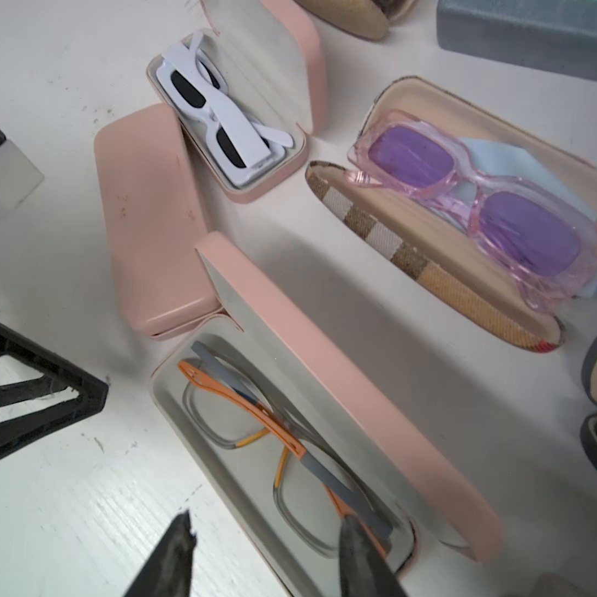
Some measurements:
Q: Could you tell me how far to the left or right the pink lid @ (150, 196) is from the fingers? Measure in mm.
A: left by 74 mm
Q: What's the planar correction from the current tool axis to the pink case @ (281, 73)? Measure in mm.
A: right by 16 mm / up by 120 mm
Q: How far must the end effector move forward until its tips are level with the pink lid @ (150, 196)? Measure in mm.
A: 202 mm
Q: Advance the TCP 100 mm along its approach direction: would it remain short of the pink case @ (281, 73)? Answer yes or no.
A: yes
